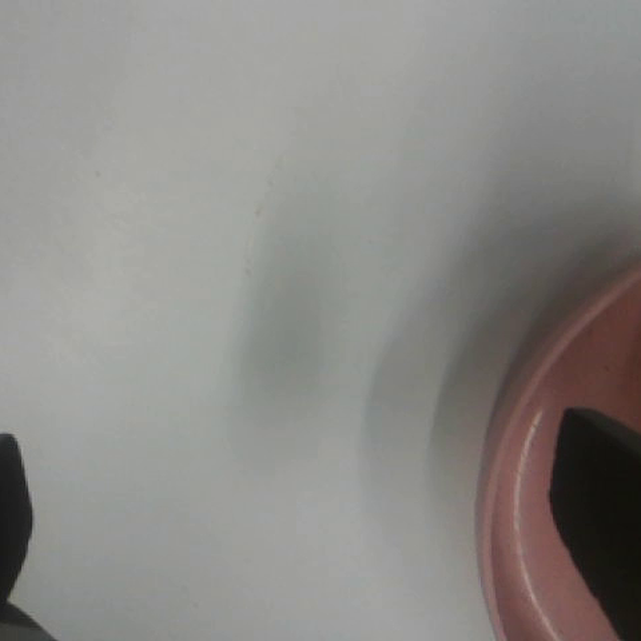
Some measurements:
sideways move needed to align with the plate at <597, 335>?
Right: 114 mm.
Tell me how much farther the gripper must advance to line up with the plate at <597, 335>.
About 109 mm.
